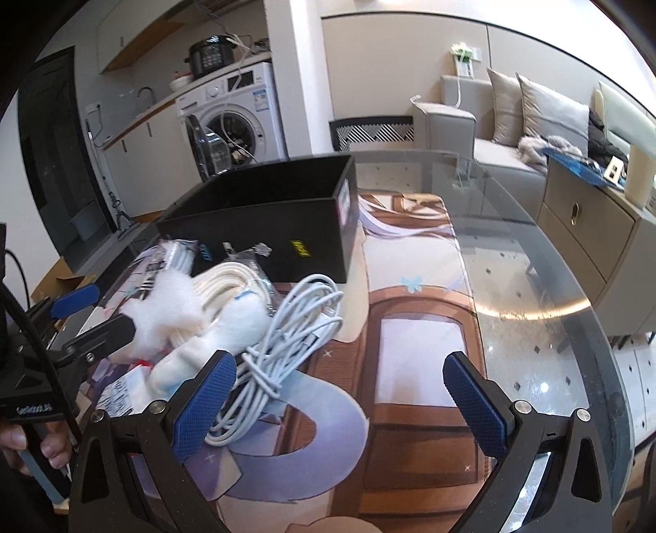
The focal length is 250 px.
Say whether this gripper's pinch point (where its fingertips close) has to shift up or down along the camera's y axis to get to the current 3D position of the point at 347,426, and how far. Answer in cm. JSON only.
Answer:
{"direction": "down", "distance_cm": 4.1}

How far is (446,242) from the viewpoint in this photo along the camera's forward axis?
9.09 inches

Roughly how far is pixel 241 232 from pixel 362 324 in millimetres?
116

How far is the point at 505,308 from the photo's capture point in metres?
0.165

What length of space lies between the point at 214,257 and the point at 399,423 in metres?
0.198

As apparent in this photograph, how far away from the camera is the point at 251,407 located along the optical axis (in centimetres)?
11.7

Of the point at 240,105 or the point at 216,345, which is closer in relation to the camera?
the point at 216,345

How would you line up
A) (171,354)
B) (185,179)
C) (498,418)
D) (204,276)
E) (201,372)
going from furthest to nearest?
(185,179)
(204,276)
(171,354)
(201,372)
(498,418)

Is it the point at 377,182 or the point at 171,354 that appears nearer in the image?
the point at 171,354

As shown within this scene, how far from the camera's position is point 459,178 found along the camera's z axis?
392 mm

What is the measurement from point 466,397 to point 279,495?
104 millimetres

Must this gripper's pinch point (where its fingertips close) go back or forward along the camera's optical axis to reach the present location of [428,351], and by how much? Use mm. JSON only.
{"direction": "forward", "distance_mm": 20}

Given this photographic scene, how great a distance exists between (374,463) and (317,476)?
30 mm

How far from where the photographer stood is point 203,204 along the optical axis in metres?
0.249

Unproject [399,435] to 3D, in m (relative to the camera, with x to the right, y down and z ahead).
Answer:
(0.031, 0.080, 0.114)

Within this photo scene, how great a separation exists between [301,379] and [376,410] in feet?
0.162

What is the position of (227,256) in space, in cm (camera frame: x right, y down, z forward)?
(-9.9, -2.5, 20.4)

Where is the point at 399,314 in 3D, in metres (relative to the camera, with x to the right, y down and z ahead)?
(0.042, 0.022, 0.174)

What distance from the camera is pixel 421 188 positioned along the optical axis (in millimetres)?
389

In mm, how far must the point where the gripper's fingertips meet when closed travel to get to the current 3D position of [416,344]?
55

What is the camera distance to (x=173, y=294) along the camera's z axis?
5.05 inches

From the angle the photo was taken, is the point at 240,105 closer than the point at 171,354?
No

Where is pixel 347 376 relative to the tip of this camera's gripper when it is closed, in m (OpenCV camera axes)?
(0.003, 0.019, 0.015)

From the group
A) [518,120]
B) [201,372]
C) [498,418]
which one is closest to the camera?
[498,418]

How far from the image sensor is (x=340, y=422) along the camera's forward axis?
0.123m

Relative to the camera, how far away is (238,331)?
13.2 cm

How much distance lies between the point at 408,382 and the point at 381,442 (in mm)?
40
